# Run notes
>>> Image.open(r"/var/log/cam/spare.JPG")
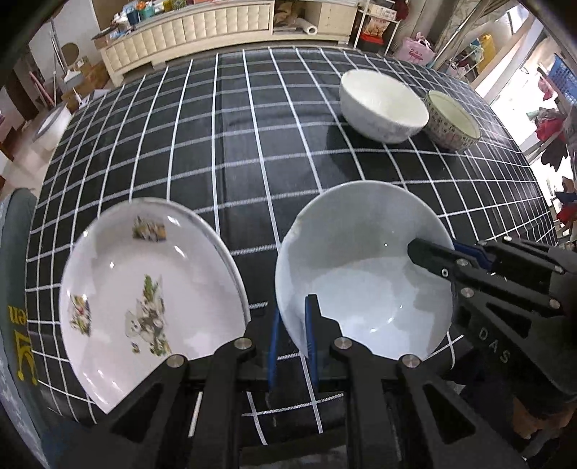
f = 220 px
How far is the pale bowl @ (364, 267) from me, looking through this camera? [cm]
15.6 centimetres
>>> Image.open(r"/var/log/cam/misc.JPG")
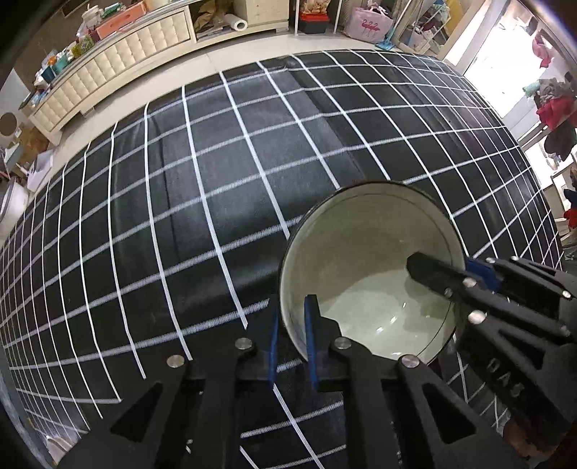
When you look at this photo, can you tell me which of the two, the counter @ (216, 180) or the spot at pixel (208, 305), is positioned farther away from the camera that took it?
the counter @ (216, 180)
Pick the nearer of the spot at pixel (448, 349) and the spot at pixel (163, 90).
the spot at pixel (448, 349)
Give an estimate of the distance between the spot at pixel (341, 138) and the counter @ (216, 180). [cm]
11.8 centimetres
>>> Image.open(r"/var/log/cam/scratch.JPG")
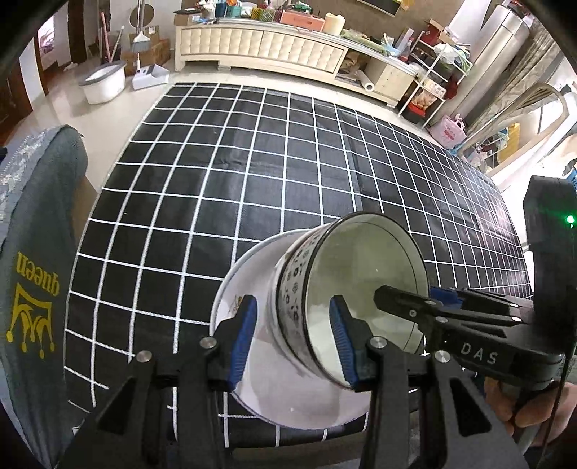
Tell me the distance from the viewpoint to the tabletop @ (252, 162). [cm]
28.6 centimetres
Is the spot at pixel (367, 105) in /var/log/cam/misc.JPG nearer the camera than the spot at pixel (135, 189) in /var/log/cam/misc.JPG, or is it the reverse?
the spot at pixel (135, 189) in /var/log/cam/misc.JPG
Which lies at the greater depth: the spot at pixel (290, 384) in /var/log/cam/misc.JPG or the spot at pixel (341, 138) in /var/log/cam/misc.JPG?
the spot at pixel (341, 138) in /var/log/cam/misc.JPG
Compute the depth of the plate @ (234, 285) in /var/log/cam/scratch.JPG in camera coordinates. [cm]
17.1 centimetres
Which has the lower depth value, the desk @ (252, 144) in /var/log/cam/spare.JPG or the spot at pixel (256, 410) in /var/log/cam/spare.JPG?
the spot at pixel (256, 410) in /var/log/cam/spare.JPG
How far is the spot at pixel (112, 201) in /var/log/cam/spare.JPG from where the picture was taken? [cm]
18.9 centimetres
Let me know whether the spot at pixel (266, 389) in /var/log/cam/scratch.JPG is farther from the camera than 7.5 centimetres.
yes
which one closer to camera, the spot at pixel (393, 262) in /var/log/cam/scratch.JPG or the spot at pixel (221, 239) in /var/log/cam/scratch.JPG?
the spot at pixel (393, 262) in /var/log/cam/scratch.JPG
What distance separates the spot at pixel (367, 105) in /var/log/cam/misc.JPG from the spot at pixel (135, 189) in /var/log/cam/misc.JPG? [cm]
25.7 centimetres
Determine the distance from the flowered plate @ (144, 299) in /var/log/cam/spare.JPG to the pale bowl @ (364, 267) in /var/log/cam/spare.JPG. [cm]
17.3 centimetres
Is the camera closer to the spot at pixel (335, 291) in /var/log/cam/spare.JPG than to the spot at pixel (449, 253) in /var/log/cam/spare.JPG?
no
